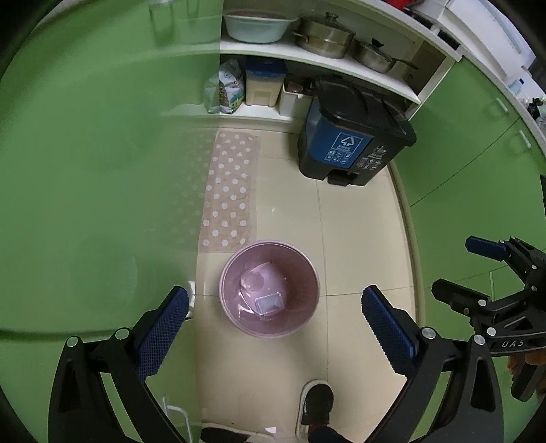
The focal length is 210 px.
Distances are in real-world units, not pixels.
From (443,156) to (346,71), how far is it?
1.717 ft

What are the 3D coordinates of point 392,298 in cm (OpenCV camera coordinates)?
(50.4, 28.9, 76.2)

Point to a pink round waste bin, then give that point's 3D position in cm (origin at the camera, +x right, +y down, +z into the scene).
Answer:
(239, 319), at (-7.8, 19.4, 42.9)

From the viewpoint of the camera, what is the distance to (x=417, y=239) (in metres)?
0.81

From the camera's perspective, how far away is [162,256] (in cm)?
32.9

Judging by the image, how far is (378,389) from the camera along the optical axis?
0.61m

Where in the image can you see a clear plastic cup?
(253, 281)

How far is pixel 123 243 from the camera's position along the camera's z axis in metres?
0.19

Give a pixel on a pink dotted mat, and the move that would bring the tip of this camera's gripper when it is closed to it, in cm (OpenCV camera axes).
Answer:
(232,191), offset (-16.7, -19.2, 68.0)

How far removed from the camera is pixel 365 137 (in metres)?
0.61

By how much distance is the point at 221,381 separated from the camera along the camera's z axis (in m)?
0.56

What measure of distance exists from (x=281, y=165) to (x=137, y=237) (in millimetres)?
760

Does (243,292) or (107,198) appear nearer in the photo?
(107,198)

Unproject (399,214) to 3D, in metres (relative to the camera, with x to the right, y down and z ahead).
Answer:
(0.627, -0.085, 0.924)

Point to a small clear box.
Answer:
[270, 303]

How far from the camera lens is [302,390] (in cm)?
58.7

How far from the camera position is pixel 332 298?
72.7cm

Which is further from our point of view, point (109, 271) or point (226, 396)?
point (226, 396)

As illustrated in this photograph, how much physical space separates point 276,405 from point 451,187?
1051 mm

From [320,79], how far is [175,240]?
0.73 metres

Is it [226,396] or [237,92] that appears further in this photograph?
[237,92]
